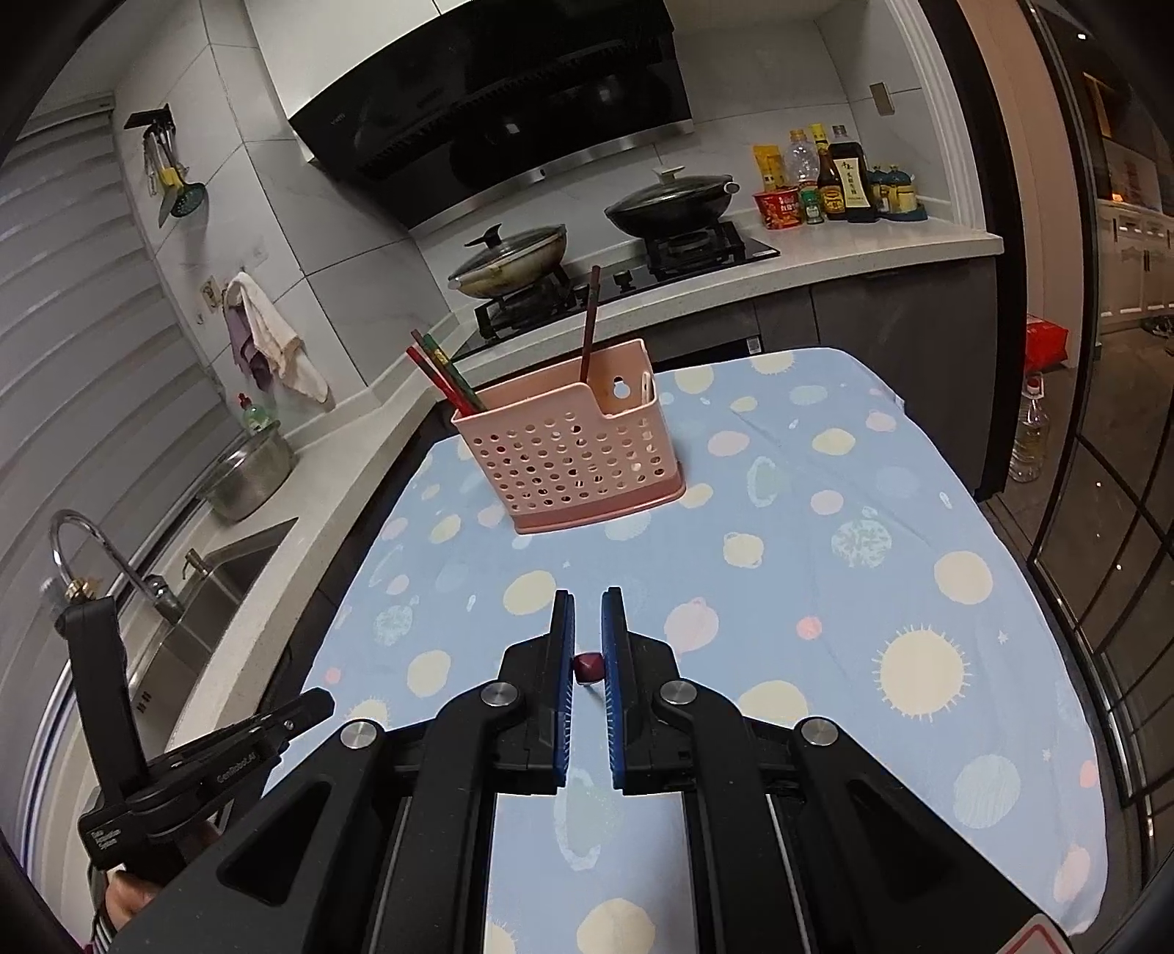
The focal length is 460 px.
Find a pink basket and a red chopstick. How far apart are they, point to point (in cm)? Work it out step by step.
Pink basket: at (569, 452), depth ≈ 41.1 cm
Red chopstick: at (450, 392), depth ≈ 42.4 cm
Offset in the image plane ≈ 13.3 cm
Depth offset = 42.4 − 41.1 = 1.3 cm
Straight-line distance = √(offset in the image plane² + depth offset²) = √(13.3² + 1.3²) = 13.4 cm
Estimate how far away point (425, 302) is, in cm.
123.1
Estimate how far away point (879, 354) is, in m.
0.79
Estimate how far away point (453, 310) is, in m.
1.38
